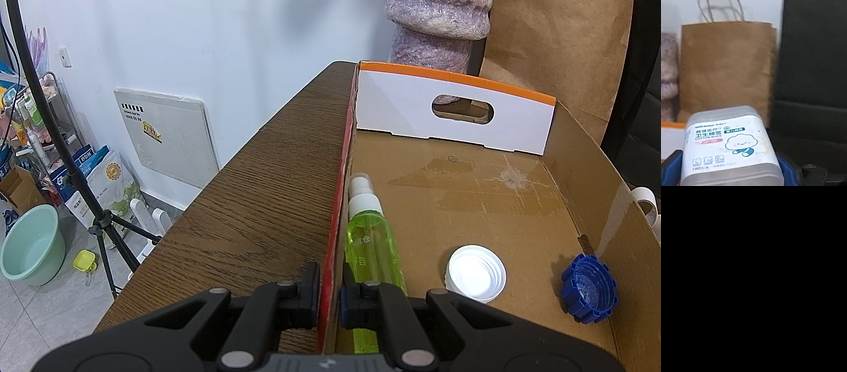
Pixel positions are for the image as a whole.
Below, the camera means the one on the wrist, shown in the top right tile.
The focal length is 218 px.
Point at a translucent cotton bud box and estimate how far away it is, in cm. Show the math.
Location: (730, 155)
Edge pixels: (682, 160), (777, 160)
Size in pixels = 777 - 682 = 95 px
True size ≈ 5.1 cm
Depth = focal length · true size / size in pixels = 218 · 5.1 / 95 = 11.7 cm
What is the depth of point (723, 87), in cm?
43.9
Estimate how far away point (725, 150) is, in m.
0.114
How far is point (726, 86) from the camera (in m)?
0.437
